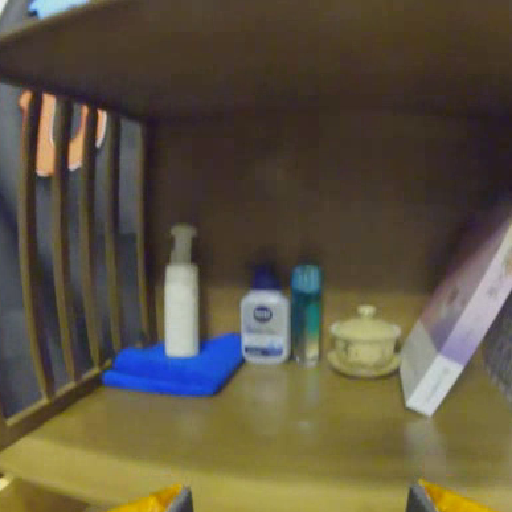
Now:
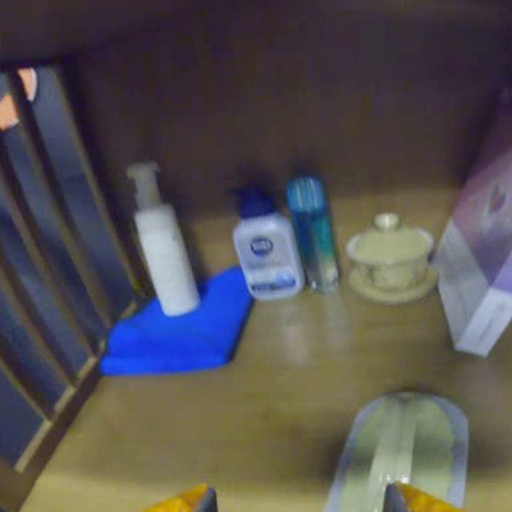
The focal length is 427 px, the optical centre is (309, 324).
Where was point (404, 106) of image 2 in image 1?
[397, 220]
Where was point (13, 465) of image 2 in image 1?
[6, 419]
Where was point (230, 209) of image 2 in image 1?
[244, 281]
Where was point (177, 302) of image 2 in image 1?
[180, 346]
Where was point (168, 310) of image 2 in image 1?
[170, 351]
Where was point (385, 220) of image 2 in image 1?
[365, 309]
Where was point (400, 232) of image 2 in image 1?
[375, 320]
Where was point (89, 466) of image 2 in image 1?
[70, 439]
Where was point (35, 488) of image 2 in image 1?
[15, 444]
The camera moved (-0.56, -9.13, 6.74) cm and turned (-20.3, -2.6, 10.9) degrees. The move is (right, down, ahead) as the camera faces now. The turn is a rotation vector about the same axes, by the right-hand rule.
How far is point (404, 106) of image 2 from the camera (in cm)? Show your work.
Same point in image 1: (397, 220)
Lens distortion: too large to triangulate
Depth by eye ≈ 33.2 cm
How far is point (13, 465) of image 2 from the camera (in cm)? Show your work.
Same point in image 1: (6, 419)
Lens distortion: too large to triangulate
Depth by eye ≈ 24.9 cm
